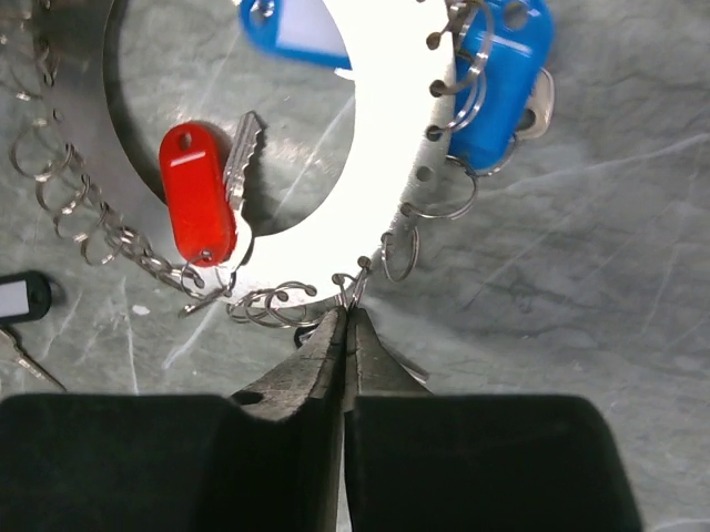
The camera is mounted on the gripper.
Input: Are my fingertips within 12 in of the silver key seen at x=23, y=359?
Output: Yes.
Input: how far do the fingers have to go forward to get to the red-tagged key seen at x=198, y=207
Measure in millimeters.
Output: ~27 mm.
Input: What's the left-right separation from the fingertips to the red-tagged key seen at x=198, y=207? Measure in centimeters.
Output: 5.1 cm left.
